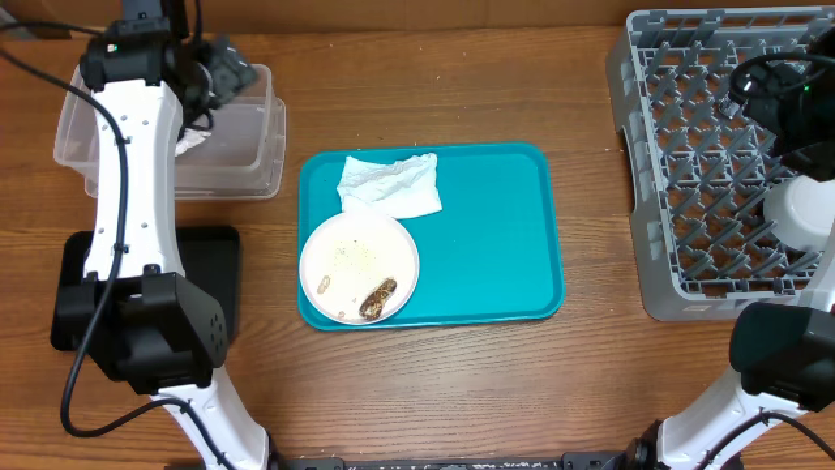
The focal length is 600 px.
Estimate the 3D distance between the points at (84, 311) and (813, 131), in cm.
66.6
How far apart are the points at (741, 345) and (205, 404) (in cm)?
48.5
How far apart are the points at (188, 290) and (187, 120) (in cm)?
31.3
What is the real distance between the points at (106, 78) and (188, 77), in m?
0.074
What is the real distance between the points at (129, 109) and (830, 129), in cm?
63.8
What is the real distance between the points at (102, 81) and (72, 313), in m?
0.204
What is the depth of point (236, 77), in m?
0.709
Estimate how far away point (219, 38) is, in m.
0.727
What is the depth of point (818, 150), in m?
0.606
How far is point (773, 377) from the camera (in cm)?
49.5
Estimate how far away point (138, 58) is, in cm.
52.2
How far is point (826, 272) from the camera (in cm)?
45.4
